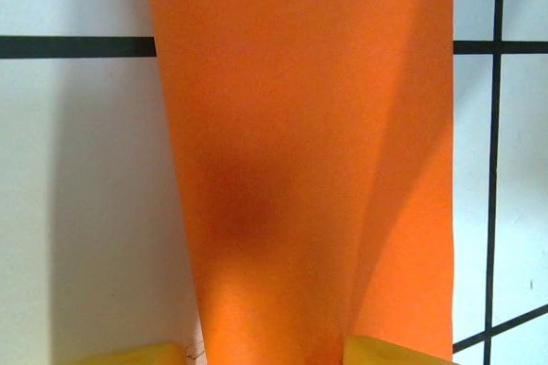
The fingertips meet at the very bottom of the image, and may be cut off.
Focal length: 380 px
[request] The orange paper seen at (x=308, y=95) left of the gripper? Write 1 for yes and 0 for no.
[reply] 0
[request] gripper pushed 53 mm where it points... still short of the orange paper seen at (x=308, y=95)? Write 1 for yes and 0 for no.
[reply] 0
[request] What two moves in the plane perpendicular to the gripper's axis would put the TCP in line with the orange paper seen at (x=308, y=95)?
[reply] right by 12 mm / up by 59 mm
